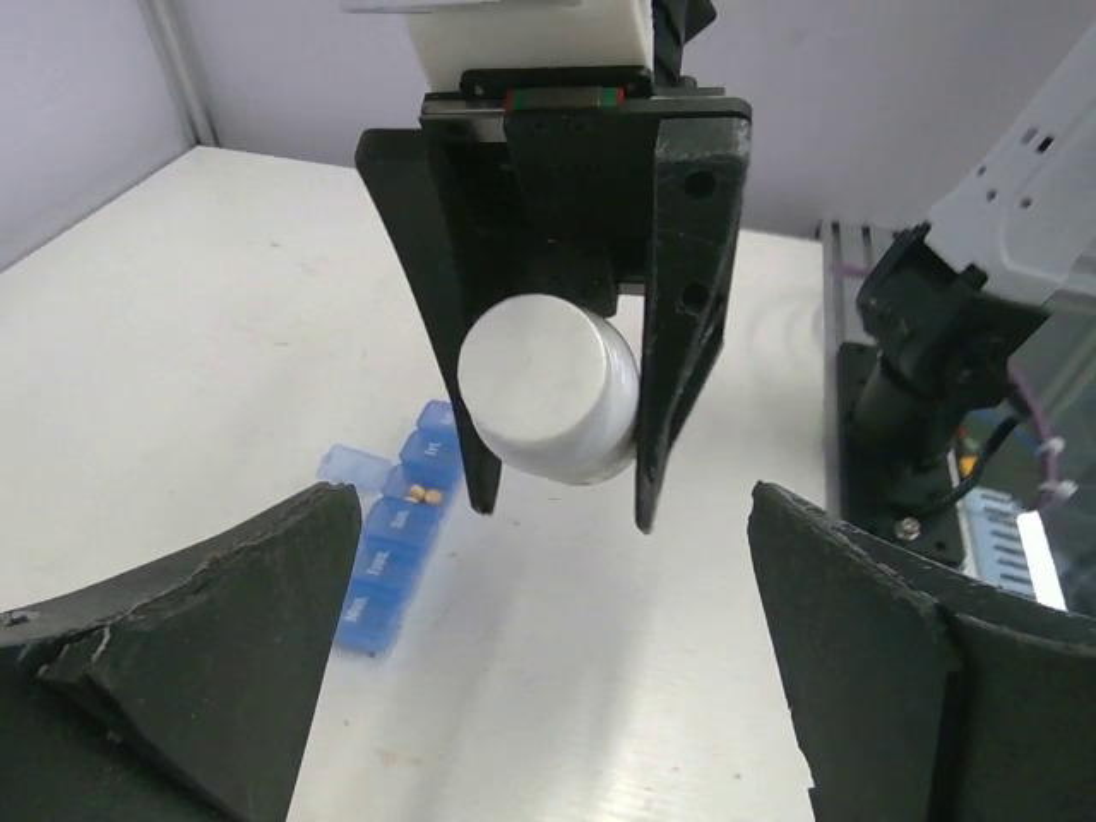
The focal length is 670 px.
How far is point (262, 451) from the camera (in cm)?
44.8
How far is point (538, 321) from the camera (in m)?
0.17
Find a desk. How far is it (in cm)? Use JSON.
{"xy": [208, 309], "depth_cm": 55.5}
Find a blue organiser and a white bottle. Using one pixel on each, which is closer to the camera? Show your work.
Blue organiser: pixel (393, 550), depth ≈ 37.0 cm
White bottle: pixel (548, 391), depth ≈ 16.8 cm
Compare the depths: 16.8 < 37.0
Closer: white bottle
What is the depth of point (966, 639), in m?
0.07
